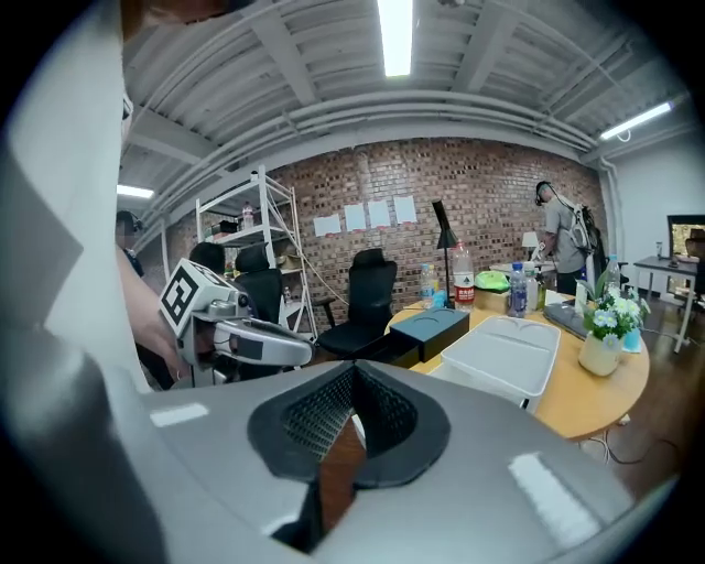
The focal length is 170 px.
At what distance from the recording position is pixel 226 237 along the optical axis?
135.2 cm

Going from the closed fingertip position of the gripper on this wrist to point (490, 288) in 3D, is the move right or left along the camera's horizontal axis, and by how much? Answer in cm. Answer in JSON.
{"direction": "right", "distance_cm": 57.6}

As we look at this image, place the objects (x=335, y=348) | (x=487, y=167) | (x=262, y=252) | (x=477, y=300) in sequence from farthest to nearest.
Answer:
1. (x=487, y=167)
2. (x=335, y=348)
3. (x=262, y=252)
4. (x=477, y=300)

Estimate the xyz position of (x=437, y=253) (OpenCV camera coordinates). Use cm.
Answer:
(92.5, -28.7, 171.8)

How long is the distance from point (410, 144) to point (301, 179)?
1.38 meters

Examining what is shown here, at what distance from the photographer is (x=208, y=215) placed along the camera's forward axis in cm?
207.9

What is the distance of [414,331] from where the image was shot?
1.473 ft

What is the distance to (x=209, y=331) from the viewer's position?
0.16m

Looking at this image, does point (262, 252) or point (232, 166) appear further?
point (232, 166)

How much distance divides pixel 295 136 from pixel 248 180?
95.4cm

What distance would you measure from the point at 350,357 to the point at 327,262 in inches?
61.16

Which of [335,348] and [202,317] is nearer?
[202,317]

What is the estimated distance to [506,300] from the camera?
51.5 cm

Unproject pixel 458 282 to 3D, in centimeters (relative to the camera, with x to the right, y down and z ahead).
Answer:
(44.4, 1.2, 63.9)

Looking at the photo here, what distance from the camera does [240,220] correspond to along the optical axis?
1978 mm

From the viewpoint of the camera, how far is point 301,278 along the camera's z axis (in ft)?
6.35

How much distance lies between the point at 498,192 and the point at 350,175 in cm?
179.4

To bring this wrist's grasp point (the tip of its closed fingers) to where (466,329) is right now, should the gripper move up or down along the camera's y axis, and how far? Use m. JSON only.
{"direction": "down", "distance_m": 0.116}

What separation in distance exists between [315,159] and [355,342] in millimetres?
2095

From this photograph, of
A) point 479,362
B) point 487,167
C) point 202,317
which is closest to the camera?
point 202,317

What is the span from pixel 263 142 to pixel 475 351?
101.08 inches

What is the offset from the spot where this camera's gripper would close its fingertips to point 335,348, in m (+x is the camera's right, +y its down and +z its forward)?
(-0.129, 0.434, 1.007)

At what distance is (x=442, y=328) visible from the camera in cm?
42.8

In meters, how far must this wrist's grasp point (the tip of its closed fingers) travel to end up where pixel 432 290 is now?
0.77

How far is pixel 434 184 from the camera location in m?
1.61

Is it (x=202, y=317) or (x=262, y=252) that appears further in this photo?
(x=262, y=252)

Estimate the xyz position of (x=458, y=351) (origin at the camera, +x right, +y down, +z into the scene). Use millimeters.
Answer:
(209, 146, 286)
